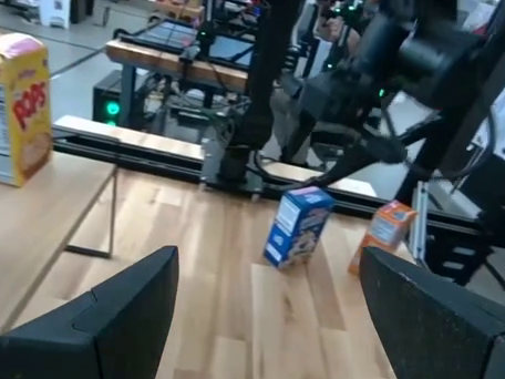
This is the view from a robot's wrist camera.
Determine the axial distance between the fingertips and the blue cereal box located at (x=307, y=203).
15.1 inches
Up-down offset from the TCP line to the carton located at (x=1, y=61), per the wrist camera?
2.5 inches up
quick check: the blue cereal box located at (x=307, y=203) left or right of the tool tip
Right
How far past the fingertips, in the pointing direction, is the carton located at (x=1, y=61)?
8.3 inches
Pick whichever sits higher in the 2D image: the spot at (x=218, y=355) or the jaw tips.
The jaw tips
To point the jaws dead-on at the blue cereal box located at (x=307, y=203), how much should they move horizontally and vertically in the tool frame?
3.2 inches right and 4.8 inches down
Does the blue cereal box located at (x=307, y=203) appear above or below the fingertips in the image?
Above
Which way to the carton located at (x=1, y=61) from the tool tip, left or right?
Left
